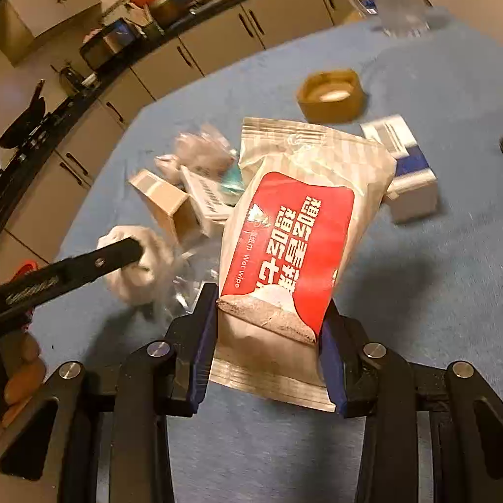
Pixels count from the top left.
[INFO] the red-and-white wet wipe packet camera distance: 118 millimeters
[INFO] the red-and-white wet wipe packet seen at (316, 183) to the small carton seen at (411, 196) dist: 97 millimeters
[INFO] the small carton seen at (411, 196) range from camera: 179 millimeters
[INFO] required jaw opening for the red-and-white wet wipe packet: 49 millimeters
